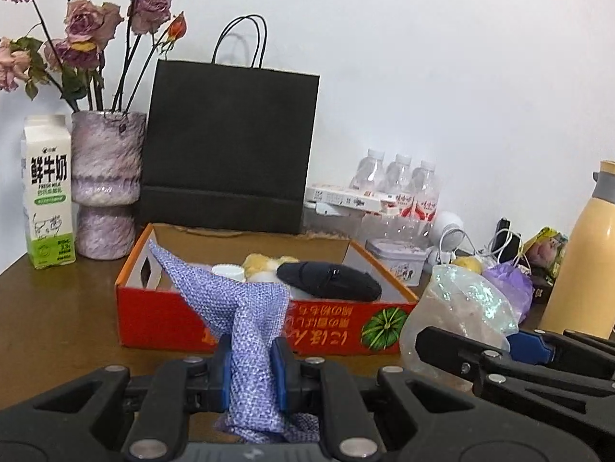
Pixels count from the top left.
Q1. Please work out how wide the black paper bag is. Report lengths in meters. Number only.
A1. 0.248

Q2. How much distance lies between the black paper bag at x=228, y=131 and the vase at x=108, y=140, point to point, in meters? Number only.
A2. 0.180

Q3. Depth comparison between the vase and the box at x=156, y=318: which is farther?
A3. vase

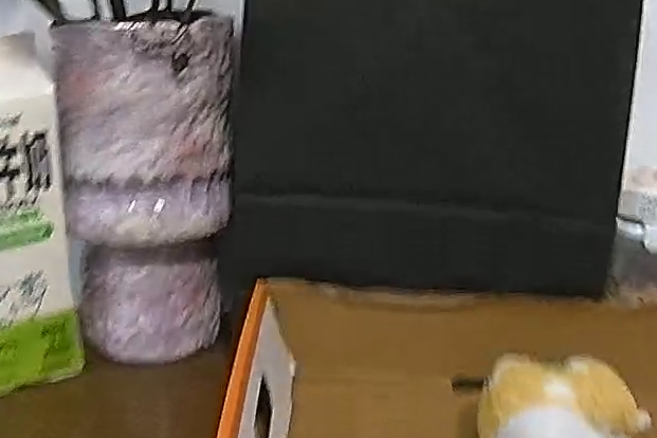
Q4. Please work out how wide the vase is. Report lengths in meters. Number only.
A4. 0.108

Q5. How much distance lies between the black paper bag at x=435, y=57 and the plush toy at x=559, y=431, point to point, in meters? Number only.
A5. 0.237

